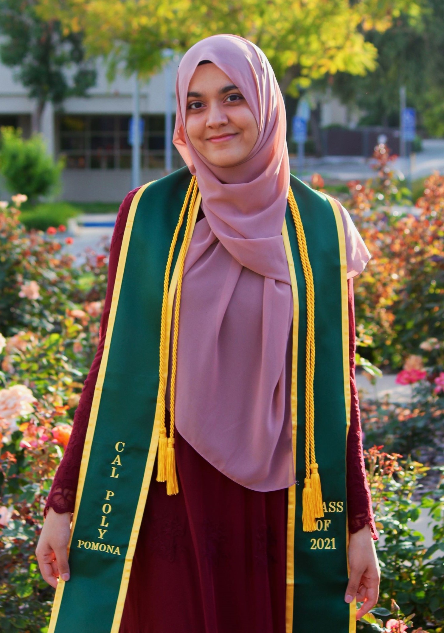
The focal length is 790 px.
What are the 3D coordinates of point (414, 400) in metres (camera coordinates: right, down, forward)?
(1.17, 0.51, 4.80)

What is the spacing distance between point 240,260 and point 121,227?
0.31 metres

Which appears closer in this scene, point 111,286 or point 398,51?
point 111,286

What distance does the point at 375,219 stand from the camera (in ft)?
19.0

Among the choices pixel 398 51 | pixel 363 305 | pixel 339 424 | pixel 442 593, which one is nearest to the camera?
pixel 339 424

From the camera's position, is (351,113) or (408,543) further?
(351,113)

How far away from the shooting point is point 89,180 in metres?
27.4

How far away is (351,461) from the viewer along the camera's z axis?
1785mm

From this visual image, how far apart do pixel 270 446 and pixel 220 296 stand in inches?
13.5

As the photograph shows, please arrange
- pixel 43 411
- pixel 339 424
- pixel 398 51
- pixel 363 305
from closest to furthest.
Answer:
pixel 339 424 < pixel 43 411 < pixel 363 305 < pixel 398 51

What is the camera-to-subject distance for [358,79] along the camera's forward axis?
977 inches

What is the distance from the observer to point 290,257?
180 centimetres

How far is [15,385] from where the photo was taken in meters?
2.66

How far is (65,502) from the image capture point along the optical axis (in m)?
1.75

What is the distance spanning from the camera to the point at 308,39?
311 inches

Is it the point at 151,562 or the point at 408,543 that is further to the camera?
the point at 408,543

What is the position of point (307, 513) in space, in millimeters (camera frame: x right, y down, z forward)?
(189, 437, 1749)

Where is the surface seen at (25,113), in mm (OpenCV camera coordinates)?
(-6540, -6753, 26281)

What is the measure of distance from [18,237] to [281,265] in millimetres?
3810

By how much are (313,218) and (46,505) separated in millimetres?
895

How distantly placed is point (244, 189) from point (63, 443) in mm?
1166

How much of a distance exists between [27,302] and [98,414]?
3.47 meters

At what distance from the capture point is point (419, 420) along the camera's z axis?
3764mm
